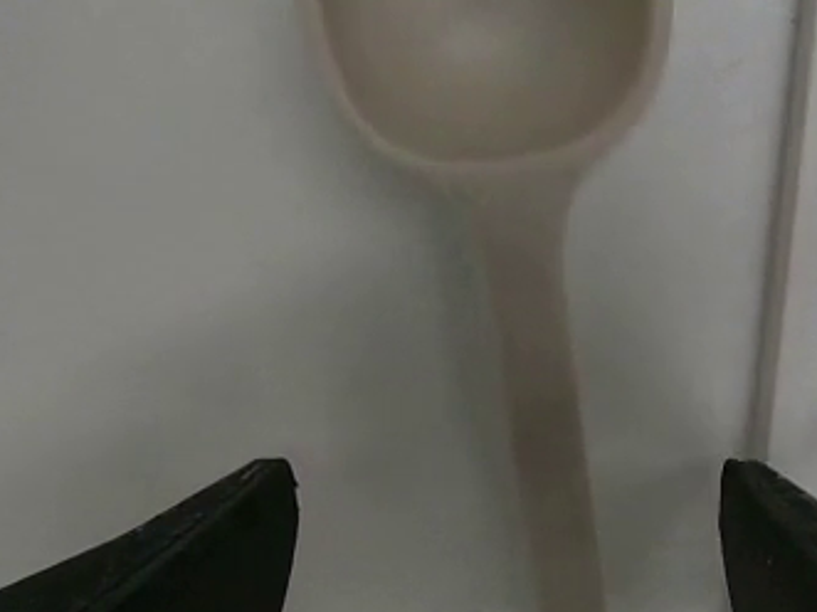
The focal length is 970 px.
Starting above the cream spoon seen at (x=494, y=18), does the gripper need to move right in the image to reach the pale chopstick seen at (x=781, y=265)? yes
After rotating the frame by 180°, which direction from the cream spoon seen at (x=494, y=18), left or right, would you look to find the pale chopstick seen at (x=781, y=265)? left
